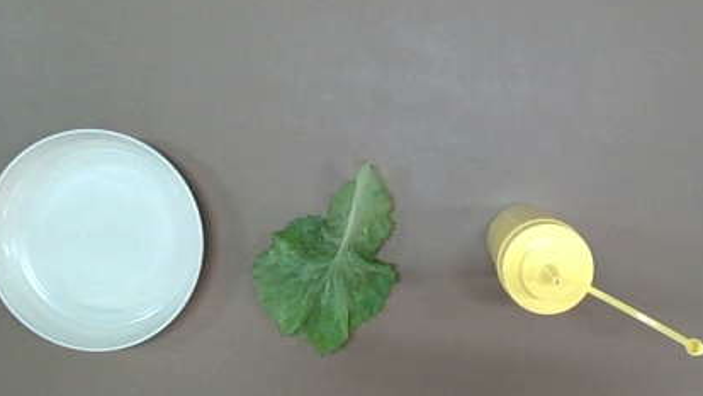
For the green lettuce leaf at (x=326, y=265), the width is 141 mm.
